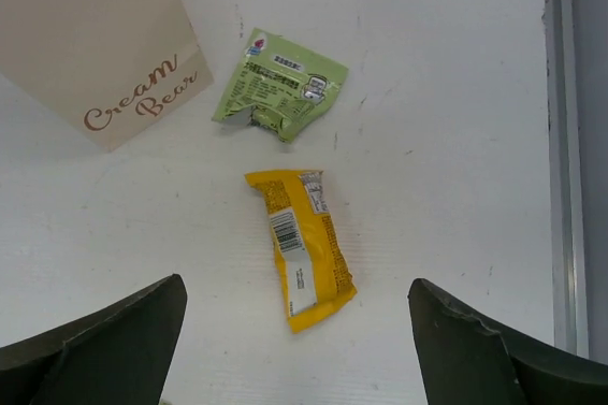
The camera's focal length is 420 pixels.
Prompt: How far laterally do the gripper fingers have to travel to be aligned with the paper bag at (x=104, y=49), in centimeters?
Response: 12 centimeters left.

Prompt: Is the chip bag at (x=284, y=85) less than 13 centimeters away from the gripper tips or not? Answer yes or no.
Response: No.

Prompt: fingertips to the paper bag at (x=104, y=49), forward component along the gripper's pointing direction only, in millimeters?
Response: 172 millimeters.

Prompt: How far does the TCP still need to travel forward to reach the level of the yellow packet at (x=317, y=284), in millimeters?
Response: 96 millimeters.

